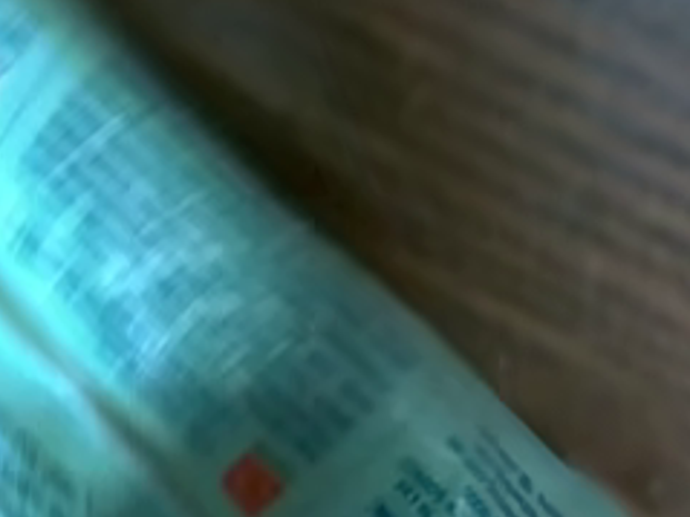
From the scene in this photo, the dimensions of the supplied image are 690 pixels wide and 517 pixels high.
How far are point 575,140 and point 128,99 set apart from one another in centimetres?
4.7

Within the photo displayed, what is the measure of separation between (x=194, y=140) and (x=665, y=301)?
0.05m

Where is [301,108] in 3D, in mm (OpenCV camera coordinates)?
(-5, -17, 108)

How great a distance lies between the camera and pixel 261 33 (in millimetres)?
106

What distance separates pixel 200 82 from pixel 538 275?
43 mm

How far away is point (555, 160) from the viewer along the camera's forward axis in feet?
0.35

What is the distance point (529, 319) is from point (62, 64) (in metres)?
0.06

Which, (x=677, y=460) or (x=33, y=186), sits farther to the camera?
(x=677, y=460)

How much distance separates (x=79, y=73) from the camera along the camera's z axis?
94mm

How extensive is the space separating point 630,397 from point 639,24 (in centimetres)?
4.0

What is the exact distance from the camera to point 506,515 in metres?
0.10

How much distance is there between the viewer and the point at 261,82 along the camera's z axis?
10.8 centimetres

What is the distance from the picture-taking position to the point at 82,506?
0.09 metres

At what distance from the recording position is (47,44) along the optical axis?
0.09 metres

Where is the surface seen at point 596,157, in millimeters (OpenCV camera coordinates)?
(25, -10, 108)

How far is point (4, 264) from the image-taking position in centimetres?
9.3

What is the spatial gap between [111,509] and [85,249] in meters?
0.03

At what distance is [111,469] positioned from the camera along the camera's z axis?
94 mm

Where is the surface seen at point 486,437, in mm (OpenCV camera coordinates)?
(13, 18, 97)
